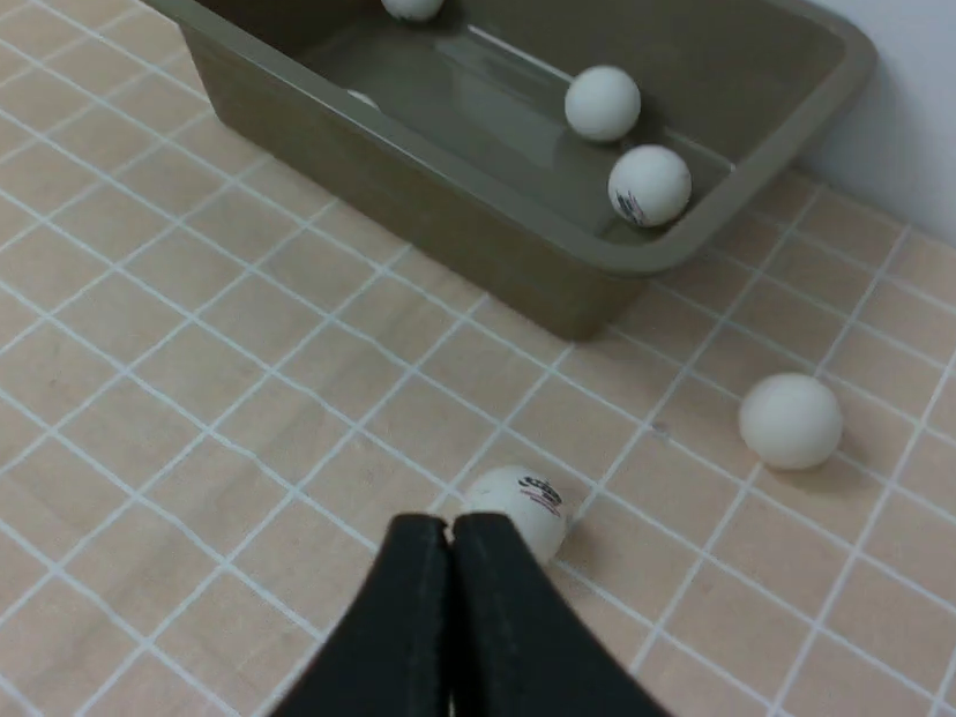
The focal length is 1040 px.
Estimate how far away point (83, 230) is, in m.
0.50
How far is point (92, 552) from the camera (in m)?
0.40
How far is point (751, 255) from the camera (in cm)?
53.1
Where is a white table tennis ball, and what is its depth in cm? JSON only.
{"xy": [791, 424], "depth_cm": 42.2}
